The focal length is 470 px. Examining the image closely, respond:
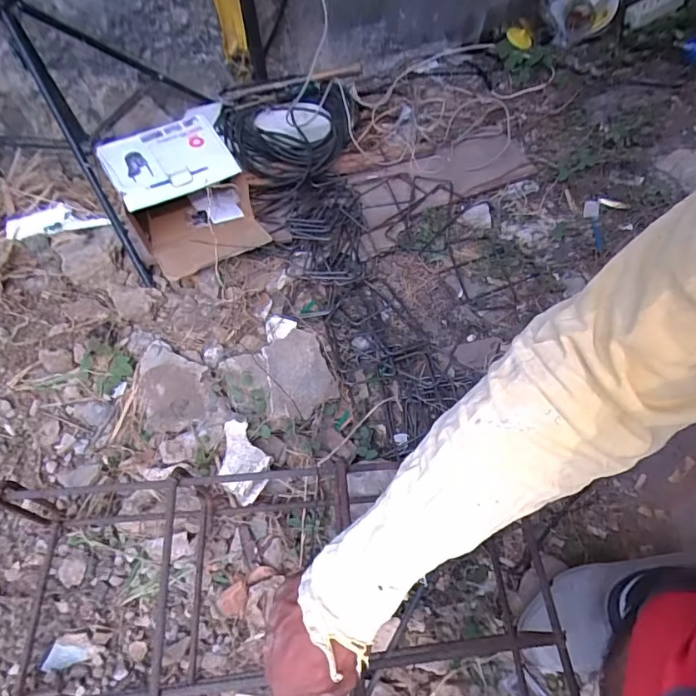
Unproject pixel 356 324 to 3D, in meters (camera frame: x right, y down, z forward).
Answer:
(0.016, -0.043, 0.858)

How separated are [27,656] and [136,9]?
1.164m

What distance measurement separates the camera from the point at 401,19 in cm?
127.7

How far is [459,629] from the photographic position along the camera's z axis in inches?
24.22

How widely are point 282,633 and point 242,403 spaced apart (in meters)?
0.416

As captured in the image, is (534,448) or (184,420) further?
(184,420)

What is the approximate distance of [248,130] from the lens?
105.9cm

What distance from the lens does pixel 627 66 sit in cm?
135.7

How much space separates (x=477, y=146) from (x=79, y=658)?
1.230m

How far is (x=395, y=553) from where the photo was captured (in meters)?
0.327

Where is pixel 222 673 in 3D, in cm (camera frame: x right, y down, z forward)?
(-15.2, 39.6, 57.2)

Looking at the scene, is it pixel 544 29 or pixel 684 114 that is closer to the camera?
pixel 684 114

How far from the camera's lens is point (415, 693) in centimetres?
57.9

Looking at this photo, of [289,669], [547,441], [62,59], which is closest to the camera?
[547,441]

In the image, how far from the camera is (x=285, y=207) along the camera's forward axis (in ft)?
3.308

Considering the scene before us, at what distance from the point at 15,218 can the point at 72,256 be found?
0.217 metres

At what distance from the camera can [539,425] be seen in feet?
0.940

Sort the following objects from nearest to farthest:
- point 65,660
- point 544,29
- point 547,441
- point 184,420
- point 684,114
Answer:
point 547,441
point 65,660
point 184,420
point 684,114
point 544,29

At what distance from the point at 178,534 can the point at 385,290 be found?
555mm

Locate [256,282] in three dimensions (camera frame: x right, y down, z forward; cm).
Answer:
(-17.7, -12.7, 91.2)

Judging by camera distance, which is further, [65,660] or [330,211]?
[330,211]

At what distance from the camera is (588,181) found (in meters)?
1.080

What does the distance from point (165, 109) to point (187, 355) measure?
71.1 cm
